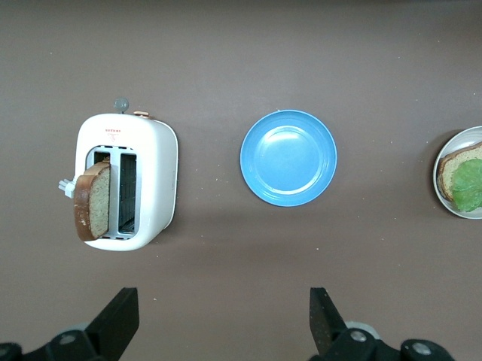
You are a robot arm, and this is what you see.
- Need to align with the slice seen at (91, 195): what's my horizontal and vertical correction (mm)?
- 199 mm to the left, 25 mm up
- What's the depth of the slice seen at (91, 195) in this frame (mm)?
- Approx. 397 mm
- How much does the wrist need to advance for the fingertips to be even with the toaster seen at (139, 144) (mm)?
- Approx. 298 mm
- how far left or right do the fingers have to go to be in line with the toaster
Answer in mm.
- 152 mm to the left
- What vertical correction in the tool frame aligns the tool tip with the toaster (mm)?
- 97 mm up
